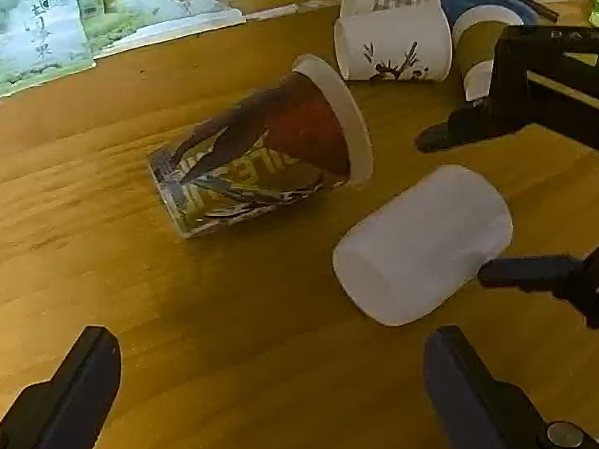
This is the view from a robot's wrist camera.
Seen from the camera, does reaching the printed cup at column 295, row 140 from its right put the hand between the frosted white plastic cup at column 404, row 259 and the printed cup at column 295, row 140?
a. no
b. yes
b
A mislabeled point sits on the printed cup at column 295, row 140 although it was supposed to mark the frosted white plastic cup at column 404, row 259. Is the mistake an offset to the right or left?
a. left
b. right
a
